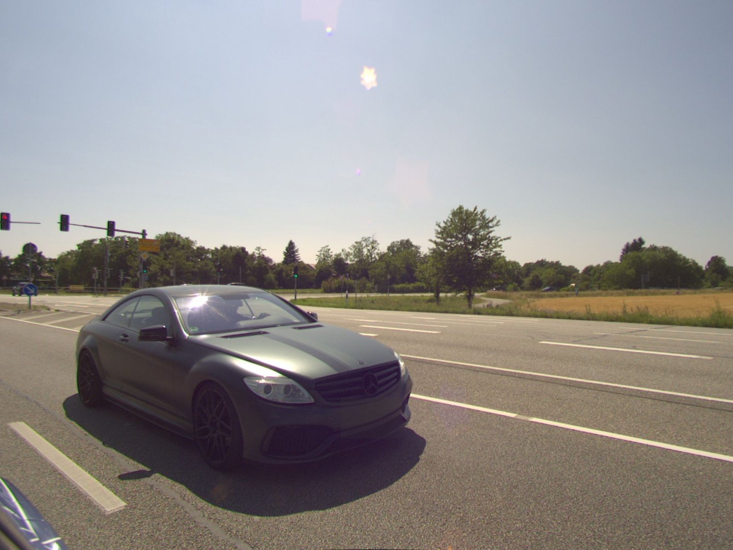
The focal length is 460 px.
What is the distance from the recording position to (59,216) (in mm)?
39232

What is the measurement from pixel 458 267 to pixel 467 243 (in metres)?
1.94

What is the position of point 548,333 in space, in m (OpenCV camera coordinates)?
(4.78, 1.48, 11.87)

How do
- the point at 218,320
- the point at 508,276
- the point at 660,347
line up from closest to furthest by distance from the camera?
the point at 218,320 → the point at 660,347 → the point at 508,276

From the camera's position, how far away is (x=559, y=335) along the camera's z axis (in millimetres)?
11579

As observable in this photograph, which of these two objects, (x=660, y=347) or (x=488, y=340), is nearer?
(x=660, y=347)

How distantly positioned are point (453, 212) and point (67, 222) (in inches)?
1285

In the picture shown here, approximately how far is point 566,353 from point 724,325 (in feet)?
40.1

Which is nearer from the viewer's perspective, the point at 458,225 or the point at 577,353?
the point at 577,353

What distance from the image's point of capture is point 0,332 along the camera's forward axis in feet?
47.3

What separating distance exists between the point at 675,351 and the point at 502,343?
316cm

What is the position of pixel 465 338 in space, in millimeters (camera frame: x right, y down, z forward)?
(2360, 1453, 10806)

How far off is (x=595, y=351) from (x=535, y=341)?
1.53 metres

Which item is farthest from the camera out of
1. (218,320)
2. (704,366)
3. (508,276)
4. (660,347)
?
(508,276)

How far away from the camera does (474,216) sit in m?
33.9

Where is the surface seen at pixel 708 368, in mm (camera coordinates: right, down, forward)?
(5100, 1354, 6692)

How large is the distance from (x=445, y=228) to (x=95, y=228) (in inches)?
1234

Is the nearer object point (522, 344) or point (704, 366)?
point (704, 366)

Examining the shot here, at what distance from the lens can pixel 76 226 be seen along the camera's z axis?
4058 cm

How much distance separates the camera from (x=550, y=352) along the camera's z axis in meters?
8.47

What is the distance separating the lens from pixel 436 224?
33.1 metres

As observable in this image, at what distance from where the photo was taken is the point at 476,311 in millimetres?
23682

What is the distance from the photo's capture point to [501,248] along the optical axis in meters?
33.9
